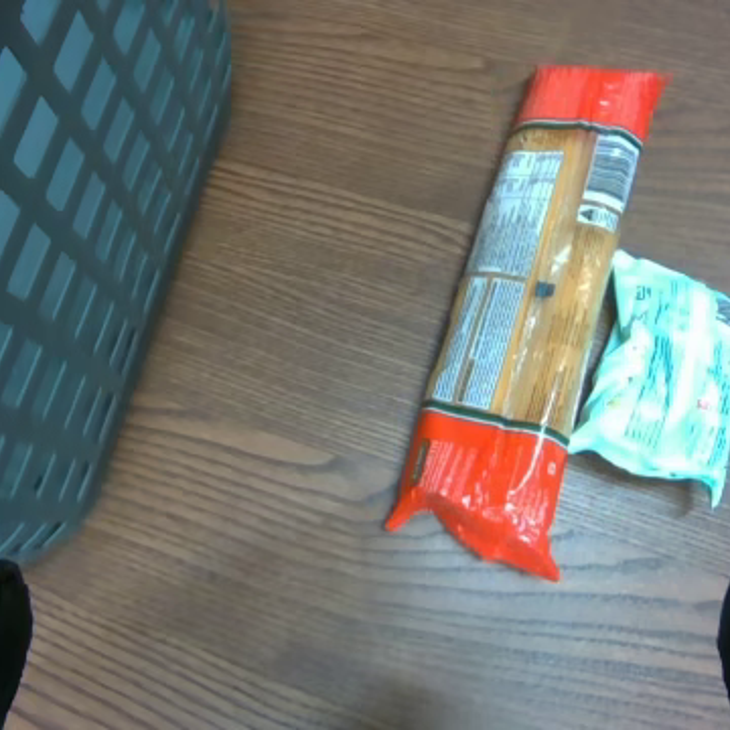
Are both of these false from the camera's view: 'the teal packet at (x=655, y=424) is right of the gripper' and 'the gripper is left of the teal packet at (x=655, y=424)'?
No.

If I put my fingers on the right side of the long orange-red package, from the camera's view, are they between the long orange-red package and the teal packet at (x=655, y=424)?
Yes.

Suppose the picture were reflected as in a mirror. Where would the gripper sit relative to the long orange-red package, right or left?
Right.

